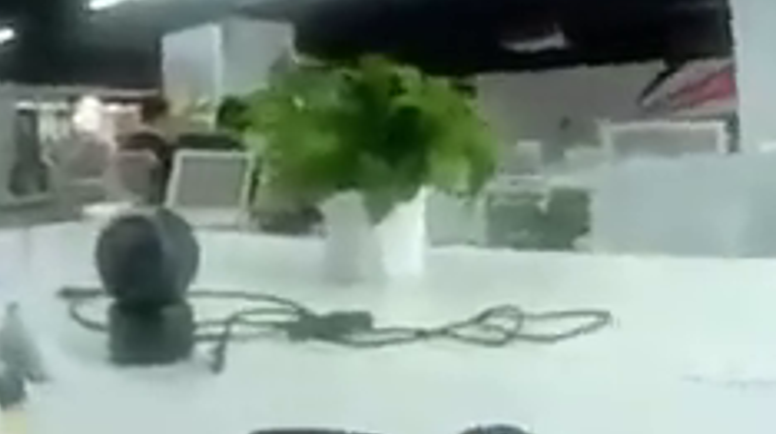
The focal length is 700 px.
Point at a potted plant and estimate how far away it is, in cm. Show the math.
Pixel: (353, 140)
Edge pixels: (310, 202), (459, 91)
Apparent size = sqrt((459 - 310)^2 + (202 - 91)^2) = 186 px
Real size ≈ 23.9 cm
Distance from the camera = focal length * real size / apparent size = 700 * 23.9 / 186 = 89.9 cm
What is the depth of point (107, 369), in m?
0.550
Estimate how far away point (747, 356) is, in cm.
51.4
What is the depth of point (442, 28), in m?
5.253
